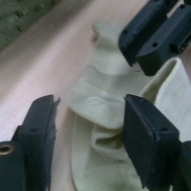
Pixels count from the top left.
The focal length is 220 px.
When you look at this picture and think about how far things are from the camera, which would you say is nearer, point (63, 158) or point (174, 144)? point (174, 144)
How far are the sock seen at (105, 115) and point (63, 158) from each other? about 1.4 in
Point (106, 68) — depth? about 7.6 in
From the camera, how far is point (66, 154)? about 5.0 in
